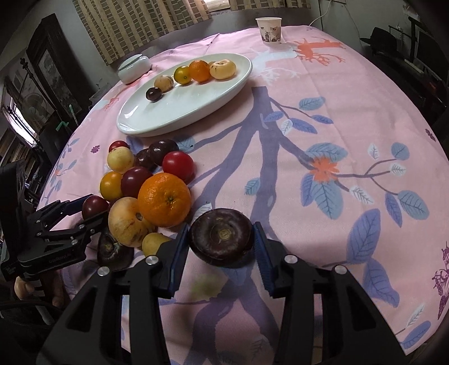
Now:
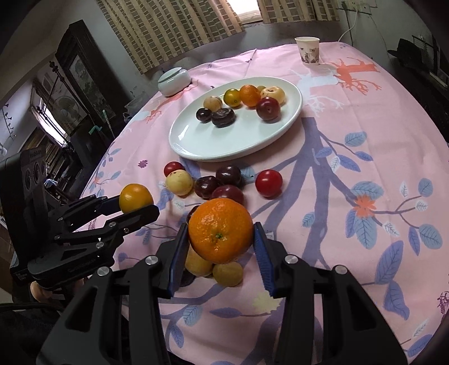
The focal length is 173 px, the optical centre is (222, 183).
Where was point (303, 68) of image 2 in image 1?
[263, 46]
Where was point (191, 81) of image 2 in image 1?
[151, 68]
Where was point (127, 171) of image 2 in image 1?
[81, 159]
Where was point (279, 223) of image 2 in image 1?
[218, 193]
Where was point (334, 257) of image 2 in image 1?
[288, 231]
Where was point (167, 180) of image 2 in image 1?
[108, 158]
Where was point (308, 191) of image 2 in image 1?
[253, 155]
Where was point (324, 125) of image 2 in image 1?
[276, 92]
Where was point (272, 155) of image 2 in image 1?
[215, 124]
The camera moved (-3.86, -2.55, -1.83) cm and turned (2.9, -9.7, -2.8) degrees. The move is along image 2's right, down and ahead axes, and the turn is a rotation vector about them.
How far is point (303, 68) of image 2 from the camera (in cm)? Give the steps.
In image 1: (263, 46)
Lens distortion: too large to triangulate
Depth ~ 35.6 cm
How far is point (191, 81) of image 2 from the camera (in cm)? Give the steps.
In image 1: (151, 68)
Lens distortion: too large to triangulate
Depth ~ 60.4 cm
